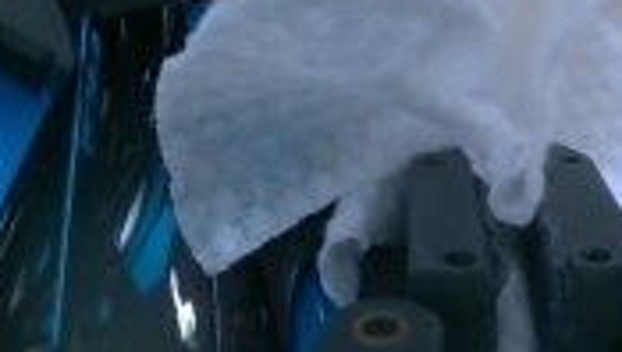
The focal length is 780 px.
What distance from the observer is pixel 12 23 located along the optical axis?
0.096 metres

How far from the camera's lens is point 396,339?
0.064m

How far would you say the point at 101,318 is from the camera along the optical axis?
8.5 centimetres

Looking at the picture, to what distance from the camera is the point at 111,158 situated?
10.3cm

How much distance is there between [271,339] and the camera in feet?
0.263

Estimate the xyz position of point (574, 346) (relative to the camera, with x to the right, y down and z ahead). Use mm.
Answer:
(25, 16, 70)

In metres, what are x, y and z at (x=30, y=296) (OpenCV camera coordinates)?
(-0.032, 0.014, 0.097)

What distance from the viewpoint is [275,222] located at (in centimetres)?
7.8

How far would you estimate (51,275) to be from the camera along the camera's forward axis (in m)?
0.098

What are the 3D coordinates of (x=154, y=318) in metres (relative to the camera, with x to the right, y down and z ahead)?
(-0.015, 0.014, 0.081)

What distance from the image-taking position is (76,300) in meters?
0.094

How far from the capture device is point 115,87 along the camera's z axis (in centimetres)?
10.9
